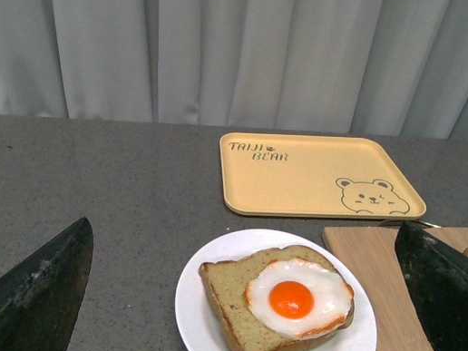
Reaching the egg means the fingers travel 75 mm right, 201 mm down and 145 mm forward.
